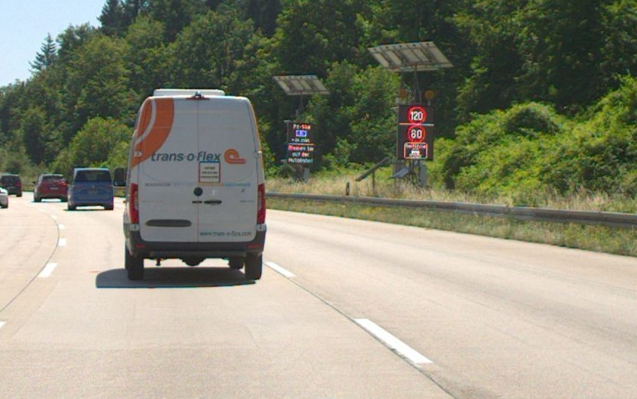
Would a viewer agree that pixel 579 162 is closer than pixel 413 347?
No

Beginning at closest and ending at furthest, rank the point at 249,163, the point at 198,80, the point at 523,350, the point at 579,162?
1. the point at 523,350
2. the point at 249,163
3. the point at 198,80
4. the point at 579,162

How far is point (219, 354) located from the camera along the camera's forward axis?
21.5 metres

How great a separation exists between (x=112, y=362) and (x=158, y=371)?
0.93m

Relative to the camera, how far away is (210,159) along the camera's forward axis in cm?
3412

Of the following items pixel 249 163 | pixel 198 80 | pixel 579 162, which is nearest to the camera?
pixel 249 163

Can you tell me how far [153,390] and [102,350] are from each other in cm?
400

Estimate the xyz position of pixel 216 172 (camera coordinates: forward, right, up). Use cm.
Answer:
(3406, -137, 36)

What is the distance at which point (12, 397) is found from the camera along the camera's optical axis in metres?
17.3

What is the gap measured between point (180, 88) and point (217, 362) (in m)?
17.7

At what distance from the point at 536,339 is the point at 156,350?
12.3 feet

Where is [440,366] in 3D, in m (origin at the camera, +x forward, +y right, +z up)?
(19.90, 0.95, -1.30)

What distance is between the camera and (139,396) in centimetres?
1742

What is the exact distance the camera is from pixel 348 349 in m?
21.9

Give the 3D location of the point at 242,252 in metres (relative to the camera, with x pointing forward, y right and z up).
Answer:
(34.08, -1.02, -0.71)

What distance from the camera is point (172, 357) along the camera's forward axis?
20866mm

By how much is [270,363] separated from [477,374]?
1955mm

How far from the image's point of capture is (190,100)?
34.2m

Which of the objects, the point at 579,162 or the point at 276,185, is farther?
the point at 579,162

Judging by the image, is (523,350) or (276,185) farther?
(276,185)

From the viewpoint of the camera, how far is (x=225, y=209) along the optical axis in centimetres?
3409

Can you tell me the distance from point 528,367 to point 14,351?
4.60 metres

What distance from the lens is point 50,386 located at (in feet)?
59.3
